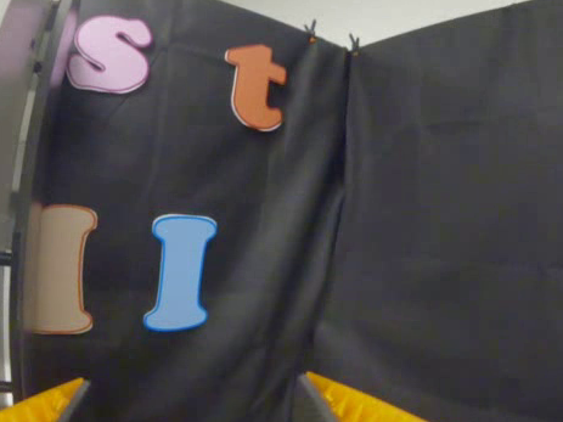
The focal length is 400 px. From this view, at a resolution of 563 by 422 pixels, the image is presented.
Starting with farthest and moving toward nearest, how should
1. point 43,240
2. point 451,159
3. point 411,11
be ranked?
point 411,11, point 451,159, point 43,240

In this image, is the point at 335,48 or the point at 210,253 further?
the point at 335,48

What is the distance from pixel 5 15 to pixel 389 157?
77.8cm

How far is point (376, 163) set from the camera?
849mm

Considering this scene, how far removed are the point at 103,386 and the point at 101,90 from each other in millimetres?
658

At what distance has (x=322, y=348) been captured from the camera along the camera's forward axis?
0.845 meters

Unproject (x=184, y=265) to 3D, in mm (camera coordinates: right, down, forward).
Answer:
(-187, 121, 731)

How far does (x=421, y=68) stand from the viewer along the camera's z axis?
2.582 ft

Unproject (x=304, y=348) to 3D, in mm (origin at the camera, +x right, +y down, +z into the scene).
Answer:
(67, 364, 872)

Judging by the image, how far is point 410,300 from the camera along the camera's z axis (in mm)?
719

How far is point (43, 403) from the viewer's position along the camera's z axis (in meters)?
0.104

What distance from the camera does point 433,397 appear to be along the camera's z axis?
622 millimetres

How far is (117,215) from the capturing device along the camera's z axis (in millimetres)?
658

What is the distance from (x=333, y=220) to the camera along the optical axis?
895 mm

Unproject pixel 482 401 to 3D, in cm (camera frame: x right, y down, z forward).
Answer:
(38.1, 36.5, 55.1)

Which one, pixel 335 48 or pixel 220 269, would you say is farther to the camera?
pixel 335 48

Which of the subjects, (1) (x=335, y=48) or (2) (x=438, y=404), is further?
(1) (x=335, y=48)

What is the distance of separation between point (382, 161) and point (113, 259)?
1.977 ft

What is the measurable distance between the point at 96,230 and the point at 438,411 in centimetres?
74.7

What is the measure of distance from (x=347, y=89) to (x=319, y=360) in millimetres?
744

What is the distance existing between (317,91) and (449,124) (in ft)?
1.111

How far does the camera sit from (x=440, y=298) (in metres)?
0.673

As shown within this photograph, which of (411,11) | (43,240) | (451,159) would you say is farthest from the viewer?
(411,11)
